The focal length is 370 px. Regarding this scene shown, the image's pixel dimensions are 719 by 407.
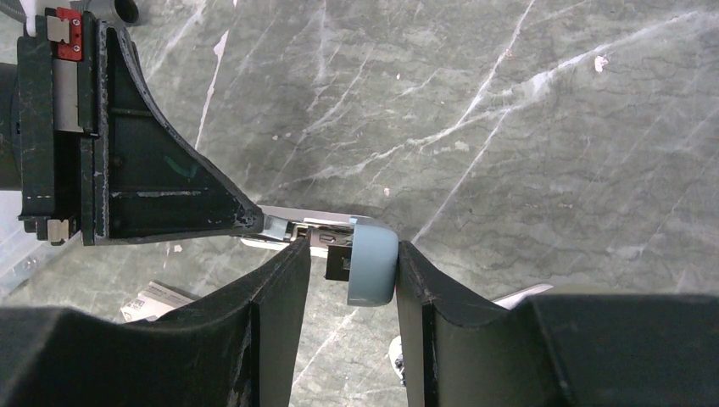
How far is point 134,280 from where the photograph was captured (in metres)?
0.307

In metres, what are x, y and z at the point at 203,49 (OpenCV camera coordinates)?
(-0.131, -0.122, 0.294)

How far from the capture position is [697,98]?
0.188 m

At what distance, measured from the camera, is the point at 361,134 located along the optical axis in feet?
0.809

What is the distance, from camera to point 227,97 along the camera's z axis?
0.284 m

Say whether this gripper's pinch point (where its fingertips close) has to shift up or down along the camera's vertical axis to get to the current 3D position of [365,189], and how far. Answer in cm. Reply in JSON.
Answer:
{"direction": "up", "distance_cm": 2.7}

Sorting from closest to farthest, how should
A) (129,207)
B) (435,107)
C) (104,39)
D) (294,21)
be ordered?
(104,39)
(129,207)
(435,107)
(294,21)

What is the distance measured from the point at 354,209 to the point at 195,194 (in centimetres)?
9.8

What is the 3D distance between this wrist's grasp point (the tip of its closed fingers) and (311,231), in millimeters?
79

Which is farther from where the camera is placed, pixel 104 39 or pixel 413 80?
pixel 413 80

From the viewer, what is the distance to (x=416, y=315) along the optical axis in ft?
0.273

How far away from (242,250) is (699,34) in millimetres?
304

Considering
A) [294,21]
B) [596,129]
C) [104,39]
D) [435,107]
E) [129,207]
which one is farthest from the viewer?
[294,21]

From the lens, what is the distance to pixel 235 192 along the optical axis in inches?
8.18

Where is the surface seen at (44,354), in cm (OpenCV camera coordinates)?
(-2.8, 1.3, 3.1)

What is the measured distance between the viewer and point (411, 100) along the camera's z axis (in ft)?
0.776

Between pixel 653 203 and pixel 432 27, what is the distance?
16.2cm

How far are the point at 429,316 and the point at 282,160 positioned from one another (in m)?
0.213

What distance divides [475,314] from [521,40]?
0.199 metres

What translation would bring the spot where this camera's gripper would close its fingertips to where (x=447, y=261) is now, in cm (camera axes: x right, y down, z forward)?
(5.5, 1.8, 7.6)

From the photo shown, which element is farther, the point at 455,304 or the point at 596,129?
the point at 596,129

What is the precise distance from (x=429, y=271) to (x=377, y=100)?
0.164 m

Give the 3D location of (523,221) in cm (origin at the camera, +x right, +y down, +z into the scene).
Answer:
(9.1, 1.1, 21.2)

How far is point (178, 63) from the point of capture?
30.1 centimetres

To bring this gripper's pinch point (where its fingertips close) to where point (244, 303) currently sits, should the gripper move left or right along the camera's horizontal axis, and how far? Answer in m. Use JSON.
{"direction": "left", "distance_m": 0.021}

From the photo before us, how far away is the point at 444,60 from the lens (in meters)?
0.231
